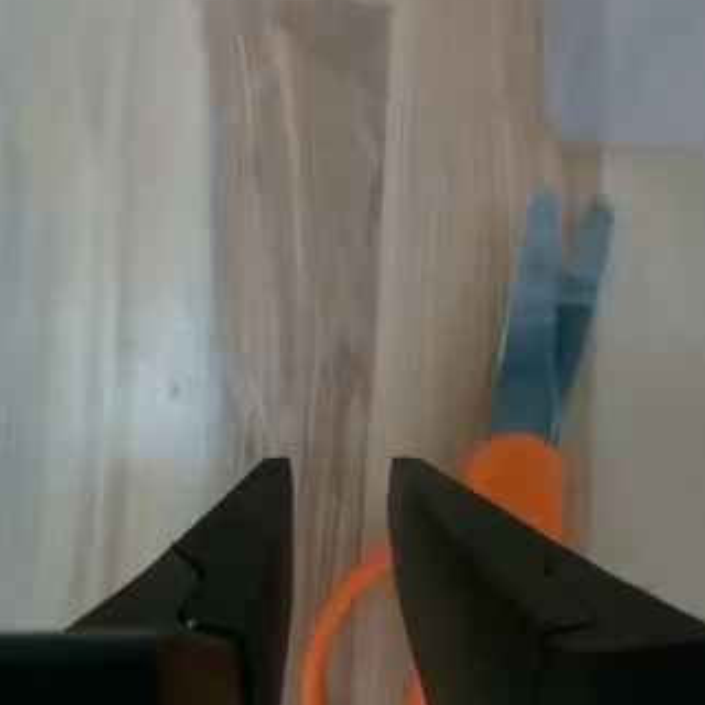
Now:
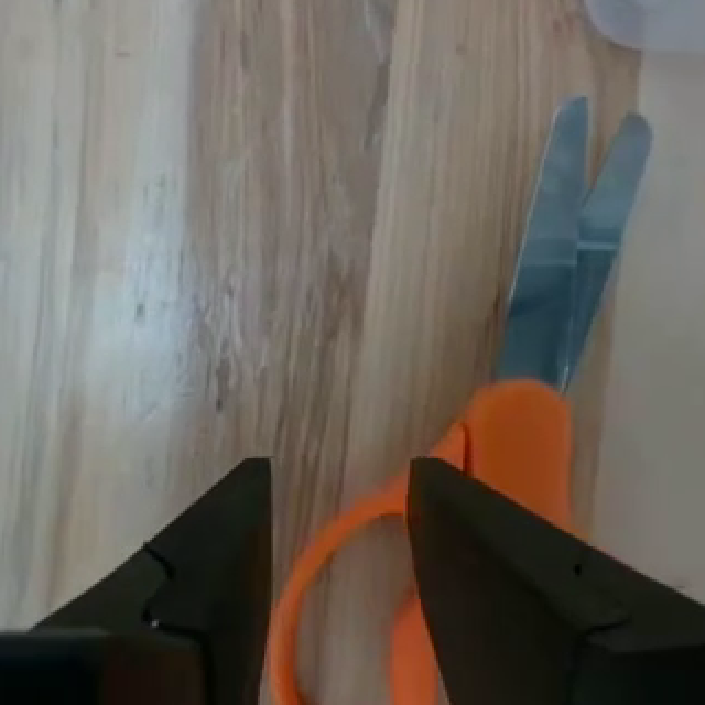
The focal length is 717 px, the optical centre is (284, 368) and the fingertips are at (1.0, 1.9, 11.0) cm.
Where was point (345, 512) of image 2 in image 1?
[364, 563]
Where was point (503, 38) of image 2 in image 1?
[479, 145]
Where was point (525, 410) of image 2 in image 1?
[521, 463]
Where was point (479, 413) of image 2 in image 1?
[478, 466]
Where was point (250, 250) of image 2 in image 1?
[269, 336]
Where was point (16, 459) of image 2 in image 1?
[70, 525]
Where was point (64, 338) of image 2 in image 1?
[110, 419]
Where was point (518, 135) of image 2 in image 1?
[499, 227]
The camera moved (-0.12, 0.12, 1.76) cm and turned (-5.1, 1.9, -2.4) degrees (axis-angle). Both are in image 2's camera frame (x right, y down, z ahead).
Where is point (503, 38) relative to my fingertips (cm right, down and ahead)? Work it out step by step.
Match in image 1: (479, 145)
Lens distortion: small
Without the rotation = (479, 145) rotated by (5.1, -1.9, 2.4) degrees = (470, 83)
Shift in y = 83 - 38 = 45 px
Pixels from centre = 83 - 368 = -285 px
Depth = (focal length * move down - pixels from centre * move ahead) / shift = (717 * 0.12 - (-285) * 1.76) / 45 = (86.04 - (-501.6)) / 45 = 587.64 / 45 = 13.1 cm
Right of the camera = (x - centre x) * depth / focal length = (503 - 284) * 13.1 / 717 = 4.0 cm
Down from the camera = (y - centre y) * depth / focal length = (38 - 368) * 13.1 / 717 = -6.0 cm
Offset = (right, down, depth) - fingertips = (4.0, -6.0, 13.1) - (1.0, 1.9, 11.0) = (3.0, -7.9, 2.1) cm
Between the fingers? no
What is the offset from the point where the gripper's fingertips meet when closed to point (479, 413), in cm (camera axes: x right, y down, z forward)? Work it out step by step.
Match in image 1: (478, 466)
Lens distortion: small
Without the rotation = (478, 466) rotated by (5.1, -1.9, 2.4) degrees = (448, 408)
Shift in x = 448 - 479 = -31 px
Pixels from centre = 448 - 284 = 164 px
Depth = (focal length * move right - pixels from centre * move ahead) / shift = (717 * (-0.12) - 164 * 1.76) / (-31) = (-86.04 - 288.64) / (-31) = -374.68 / (-31) = 12.1 cm
Right of the camera = (x - centre x) * depth / focal length = (479 - 284) * 12.1 / 717 = 3.3 cm
Down from the camera = (y - centre y) * depth / focal length = (413 - 368) * 12.1 / 717 = 0.8 cm
Offset = (right, down, depth) - fingertips = (3.3, 0.8, 12.1) - (1.0, 1.9, 11.0) = (2.3, -1.1, 1.1) cm
Between the fingers? maybe
